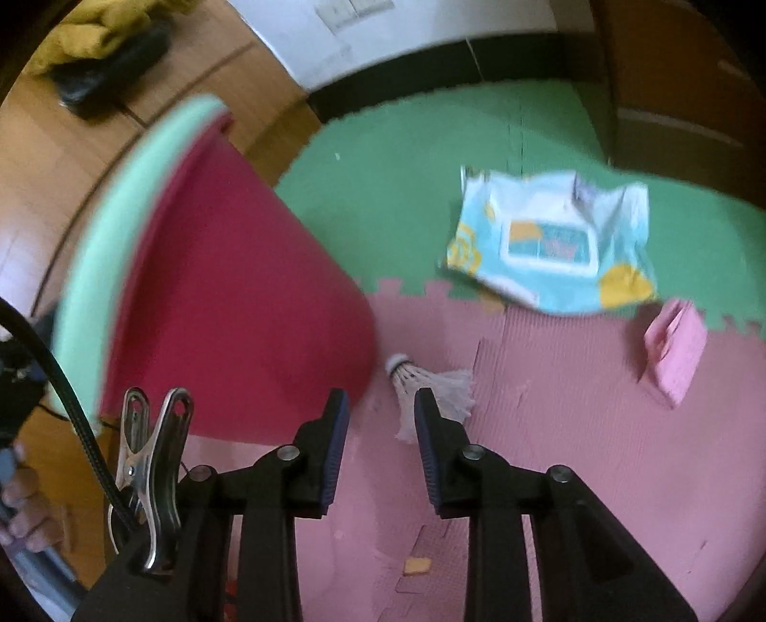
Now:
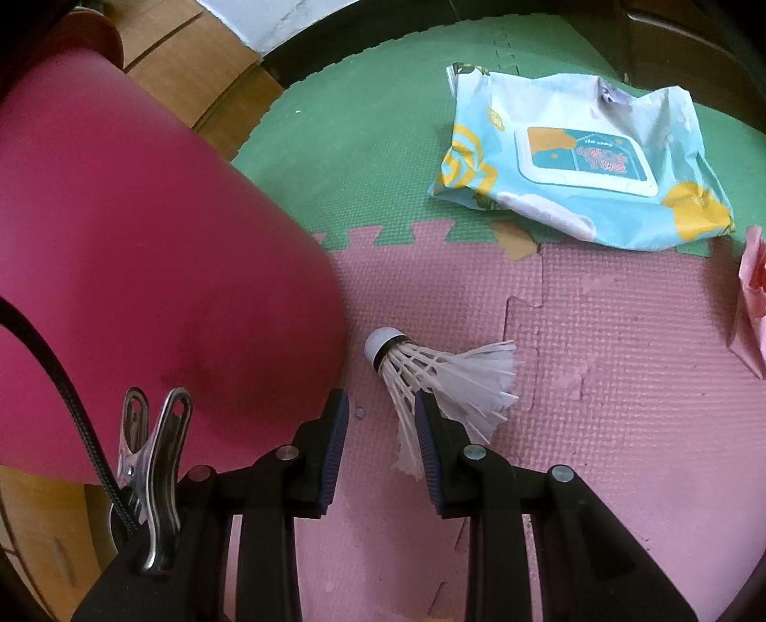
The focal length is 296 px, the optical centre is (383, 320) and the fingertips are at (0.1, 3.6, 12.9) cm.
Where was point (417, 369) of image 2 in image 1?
[414, 382]
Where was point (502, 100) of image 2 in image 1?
[497, 198]
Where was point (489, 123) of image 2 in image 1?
[485, 216]
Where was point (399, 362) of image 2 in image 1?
[403, 377]
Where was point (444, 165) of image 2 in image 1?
[449, 249]
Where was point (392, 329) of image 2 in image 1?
[403, 354]
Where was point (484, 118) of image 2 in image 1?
[481, 214]
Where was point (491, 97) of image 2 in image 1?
[489, 196]
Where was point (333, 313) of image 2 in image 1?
[365, 338]
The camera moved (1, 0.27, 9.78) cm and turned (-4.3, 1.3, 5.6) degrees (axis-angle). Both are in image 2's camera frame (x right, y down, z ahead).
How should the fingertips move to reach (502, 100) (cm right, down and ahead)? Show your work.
Same point in image 1: (497, 198)
Lens distortion: too large to triangulate
Estimated depth ~ 14.9 cm
Right of the camera ~ 8.2 cm
Down from the camera ~ -15.2 cm
From the fingertips = (right, down, depth) - fingertips = (8.2, -15.2, 14.9) - (0.1, 3.6, 12.9) = (8.1, -18.8, 2.0) cm
Would closing now pinch that exact spot? no
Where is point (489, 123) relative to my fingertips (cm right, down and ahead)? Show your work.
Same point in image 1: (485, 216)
Lens distortion: too large to triangulate
Estimated depth ~ 14.8 cm
Right of the camera ~ 6.7 cm
Down from the camera ~ -12.5 cm
From the fingertips = (right, down, depth) - fingertips = (6.7, -12.5, 14.8) - (0.1, 3.6, 12.9) = (6.6, -16.1, 1.9) cm
Would closing now pinch that exact spot? no
